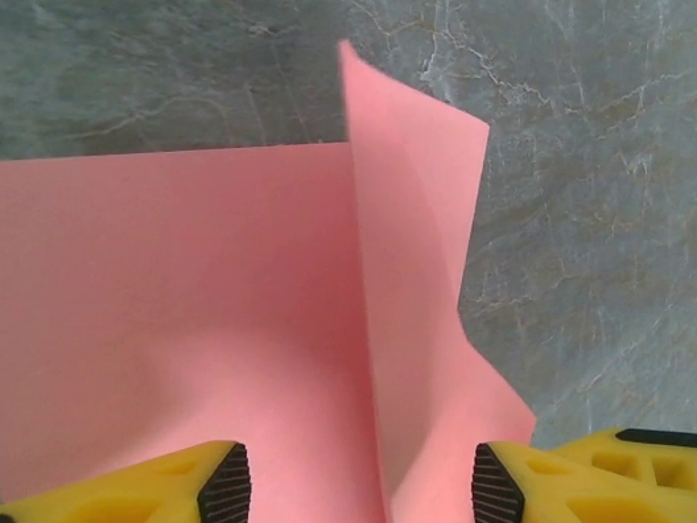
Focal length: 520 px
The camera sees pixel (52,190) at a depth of 0.085 metres.
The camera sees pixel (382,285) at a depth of 0.135 metres.
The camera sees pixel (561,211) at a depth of 0.192 metres.
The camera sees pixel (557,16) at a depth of 0.174 metres.
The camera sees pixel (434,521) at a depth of 0.161 metres.
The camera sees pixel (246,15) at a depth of 0.103 metres.
